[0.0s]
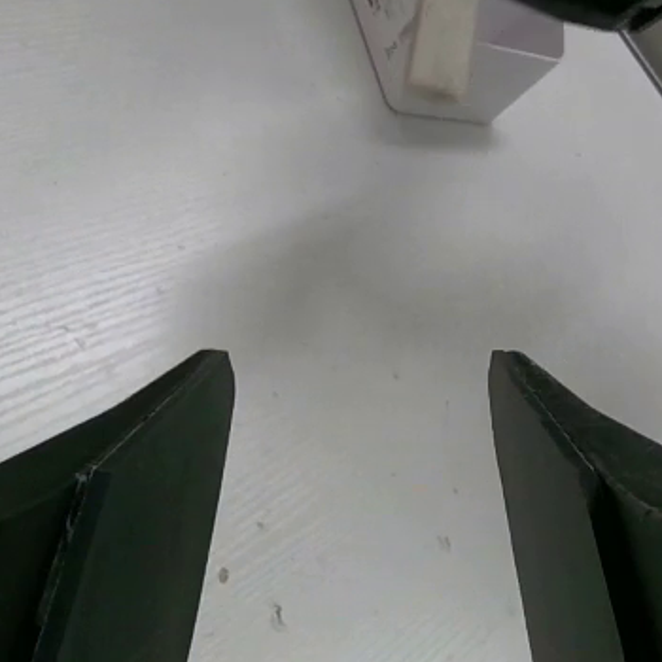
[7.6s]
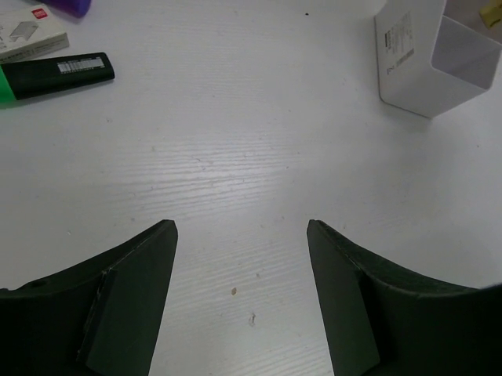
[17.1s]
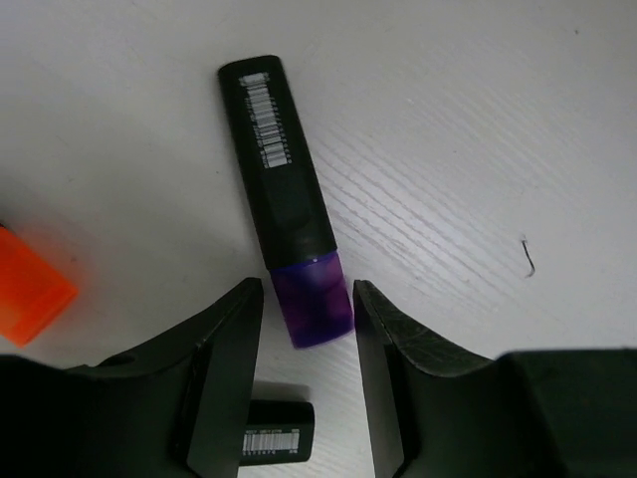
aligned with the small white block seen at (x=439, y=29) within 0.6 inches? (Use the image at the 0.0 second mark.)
Nope
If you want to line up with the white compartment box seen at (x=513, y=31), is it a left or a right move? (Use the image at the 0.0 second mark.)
right
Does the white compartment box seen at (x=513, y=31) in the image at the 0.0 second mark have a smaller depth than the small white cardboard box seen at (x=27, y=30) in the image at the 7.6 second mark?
Nope
